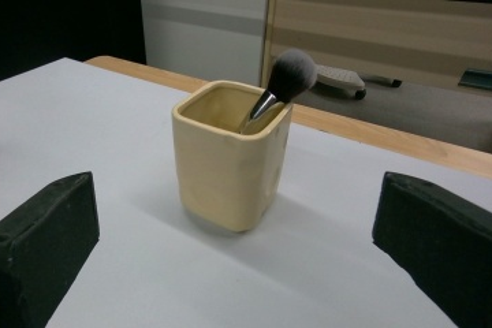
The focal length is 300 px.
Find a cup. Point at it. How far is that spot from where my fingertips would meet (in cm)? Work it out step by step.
Where the fingertips would meet: pixel (232, 181), depth ≈ 11.2 cm
Cup: pixel (227, 160), depth ≈ 22.0 cm
Ahead = object depth - fingertip depth = 22.0 - 11.2 = 10.8 cm
Right of the fingertips ≈ 0.5 cm
Down from the fingertips ≈ -0.9 cm
Distance = √(ahead² + right² + down²) = √(10.8² + 0.5² + (-0.9)²) = 10.8 cm
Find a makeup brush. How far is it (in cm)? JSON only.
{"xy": [293, 78], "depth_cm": 22.4}
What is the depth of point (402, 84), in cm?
190.6
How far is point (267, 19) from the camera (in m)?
1.38
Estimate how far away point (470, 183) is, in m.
0.32
